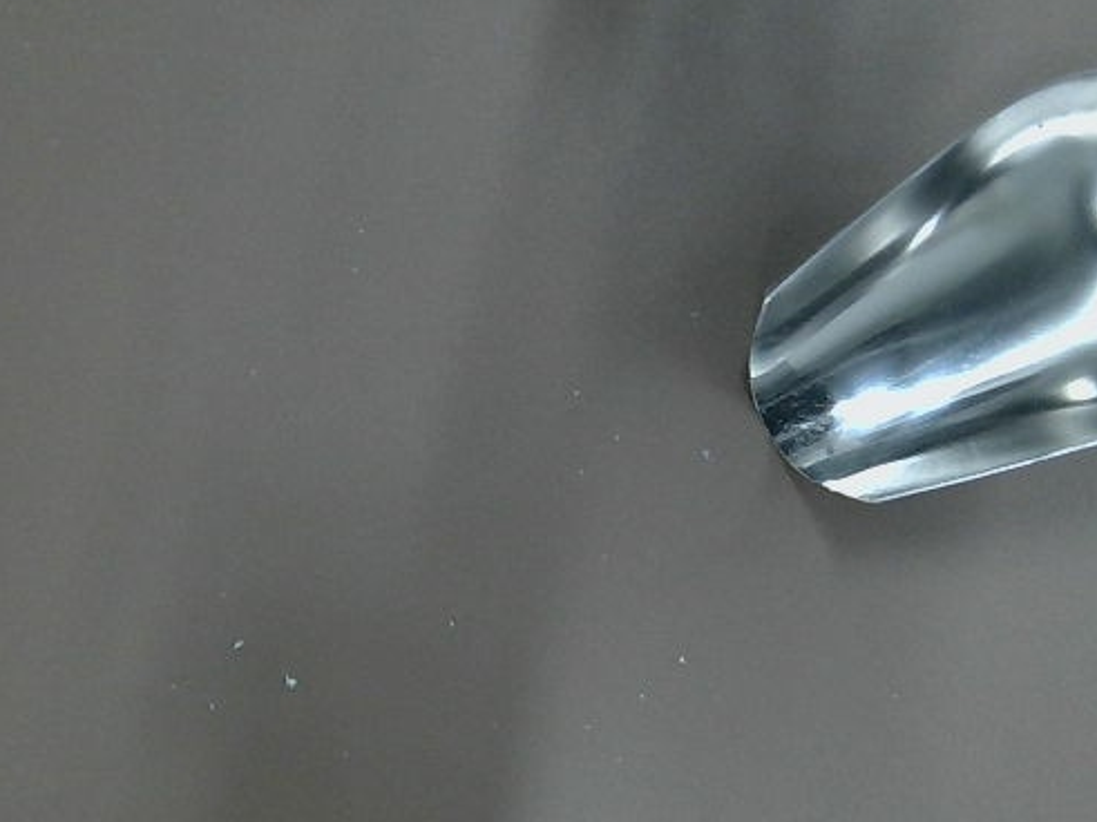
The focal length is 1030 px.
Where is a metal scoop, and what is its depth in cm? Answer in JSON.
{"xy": [1080, 271], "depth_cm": 29.9}
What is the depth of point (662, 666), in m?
0.316
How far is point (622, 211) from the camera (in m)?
0.320
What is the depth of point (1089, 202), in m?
0.297
